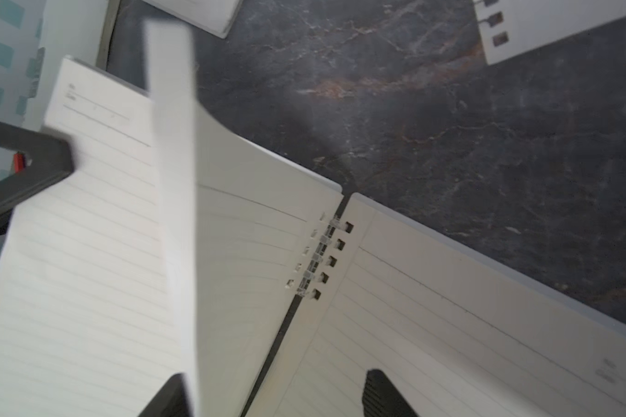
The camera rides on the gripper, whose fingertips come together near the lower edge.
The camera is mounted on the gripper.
Measured along the approach axis, the fingertips are short of the lined page near 73,357 by 6.5 cm.
The left/right displacement of the lined page near 73,357 relative to the tool tip is 11.9 cm to the left.
